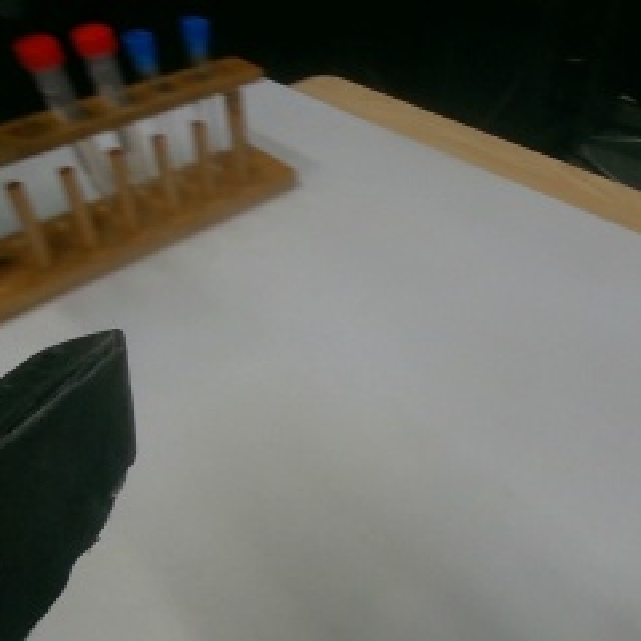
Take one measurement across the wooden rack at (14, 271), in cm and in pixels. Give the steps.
Physical size: about 9.2 cm
Edges: (73, 121), (121, 266)
Size in pixels = sqrt((121 - 73)^2 + (266 - 121)^2) = 153 px
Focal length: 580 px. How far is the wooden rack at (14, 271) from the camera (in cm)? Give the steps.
Distance = focal length * physical size / size in pixels = 580 * 9.2 / 153 = 34.9 cm
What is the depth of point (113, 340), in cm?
8.3
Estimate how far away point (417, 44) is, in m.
1.48
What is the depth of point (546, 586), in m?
0.23
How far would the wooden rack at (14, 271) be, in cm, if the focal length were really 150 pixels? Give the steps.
Distance = focal length * physical size / size in pixels = 150 * 9.2 / 153 = 9.0 cm
